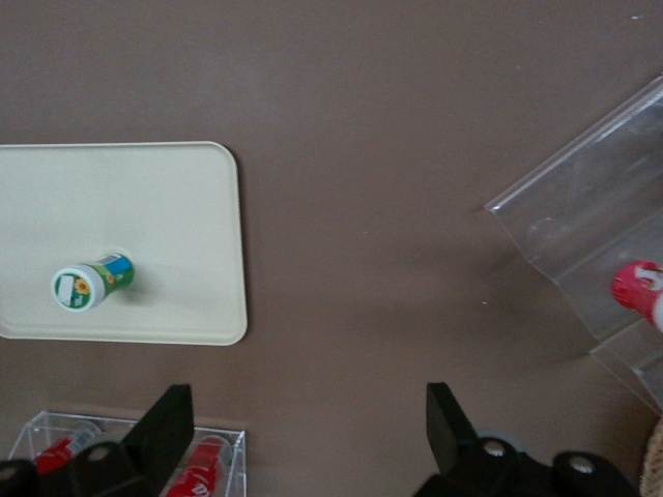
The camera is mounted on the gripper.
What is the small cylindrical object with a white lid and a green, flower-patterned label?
A small plastic container
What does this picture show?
A robot gripper's black fingers reach over a brown surface with a cream tray holding a small green and white container, plus clear plastic containers with red-labelled items.
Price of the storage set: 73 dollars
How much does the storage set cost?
The storage set costs 73 dollars.
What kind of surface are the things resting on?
A plain brown surface
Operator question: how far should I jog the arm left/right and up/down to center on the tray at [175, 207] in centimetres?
Slide 19.7 centimetres to the left and 6.0 centimetres up.
